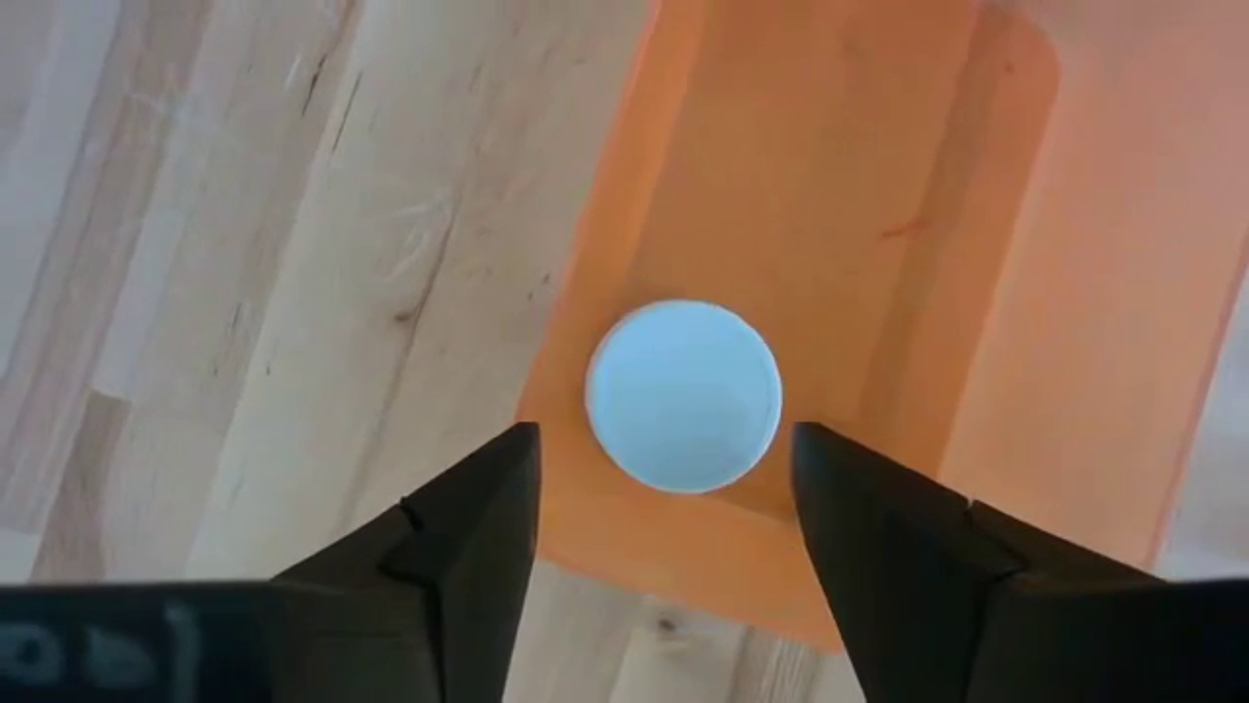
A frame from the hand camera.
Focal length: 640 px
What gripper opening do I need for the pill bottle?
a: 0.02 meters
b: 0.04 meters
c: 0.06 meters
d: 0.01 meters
b: 0.04 meters
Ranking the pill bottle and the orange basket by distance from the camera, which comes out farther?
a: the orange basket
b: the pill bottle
a: the orange basket
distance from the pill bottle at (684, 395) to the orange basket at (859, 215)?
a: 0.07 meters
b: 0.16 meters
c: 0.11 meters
c: 0.11 meters
